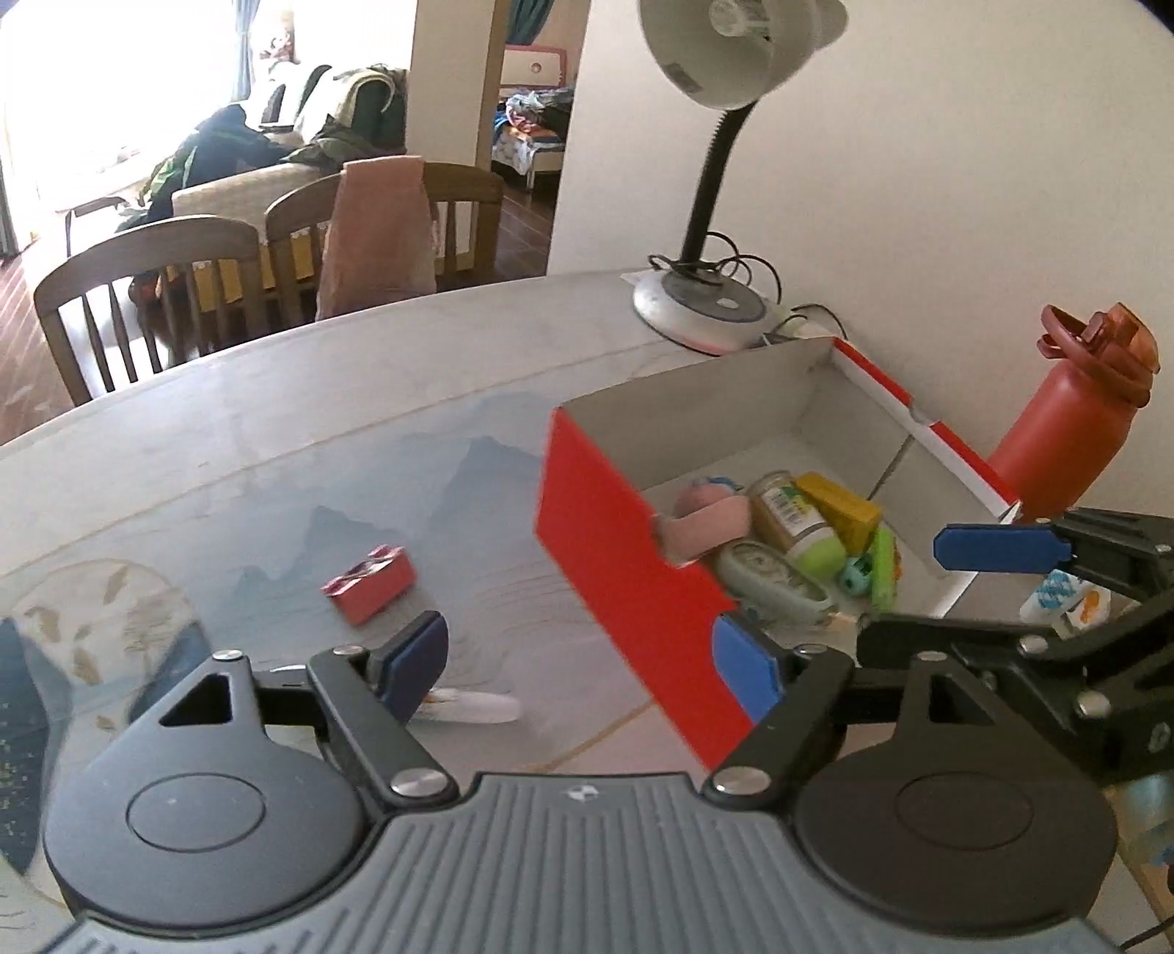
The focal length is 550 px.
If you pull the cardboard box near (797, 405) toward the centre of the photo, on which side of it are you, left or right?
left
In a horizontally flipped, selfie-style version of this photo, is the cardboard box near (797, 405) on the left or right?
left
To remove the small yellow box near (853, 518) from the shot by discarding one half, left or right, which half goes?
right
